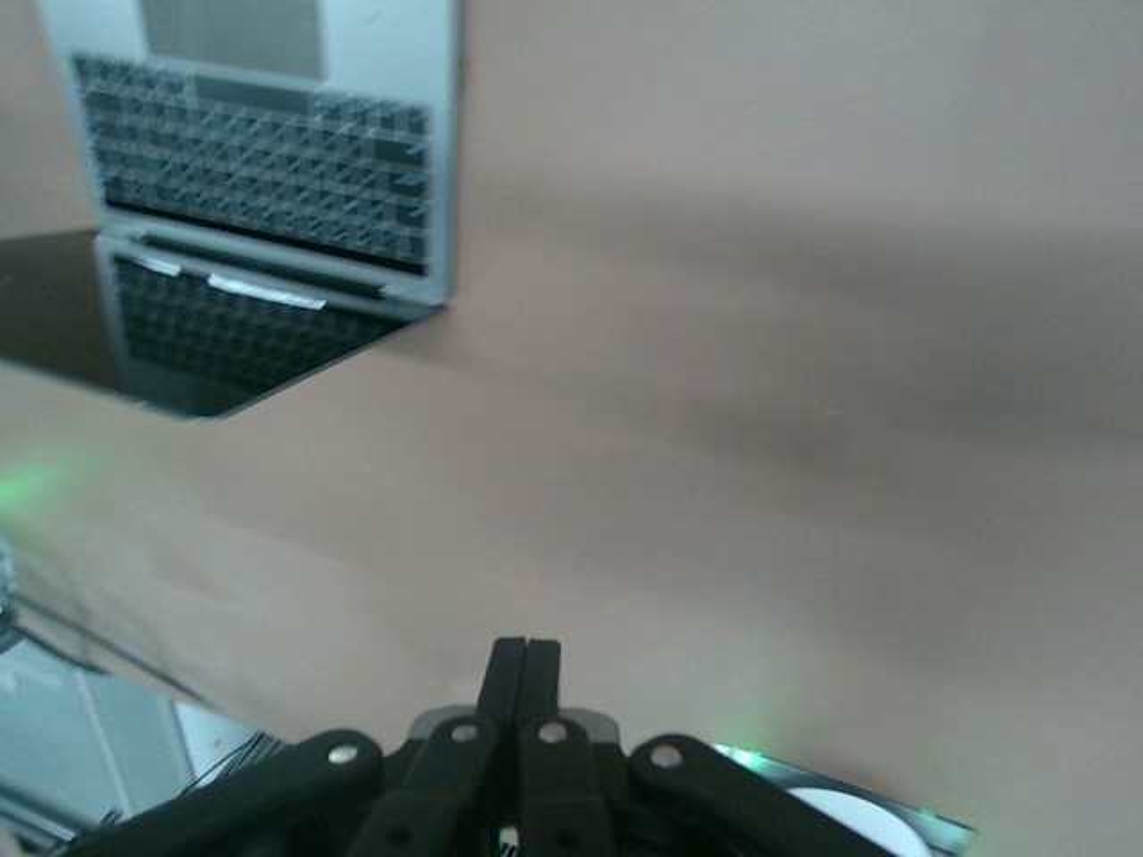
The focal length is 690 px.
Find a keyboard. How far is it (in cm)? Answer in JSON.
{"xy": [324, 170], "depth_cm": 43.7}
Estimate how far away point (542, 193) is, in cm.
40.9
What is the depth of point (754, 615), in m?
0.498
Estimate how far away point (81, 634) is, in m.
0.836
